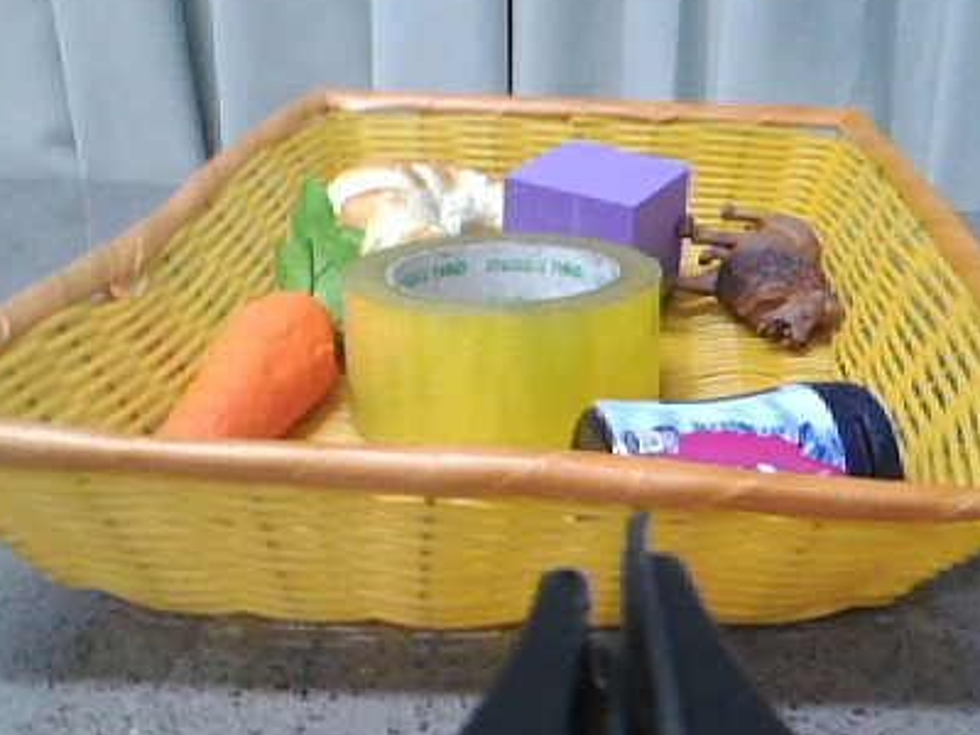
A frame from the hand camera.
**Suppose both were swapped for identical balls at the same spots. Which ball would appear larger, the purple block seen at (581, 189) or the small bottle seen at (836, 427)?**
the small bottle

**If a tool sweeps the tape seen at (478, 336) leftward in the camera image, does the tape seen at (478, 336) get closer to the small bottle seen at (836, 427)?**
no

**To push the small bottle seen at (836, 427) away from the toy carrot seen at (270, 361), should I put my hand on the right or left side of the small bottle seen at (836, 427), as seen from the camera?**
left

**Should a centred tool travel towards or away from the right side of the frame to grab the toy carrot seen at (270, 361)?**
away from

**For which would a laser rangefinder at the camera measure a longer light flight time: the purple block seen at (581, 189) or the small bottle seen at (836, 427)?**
the purple block

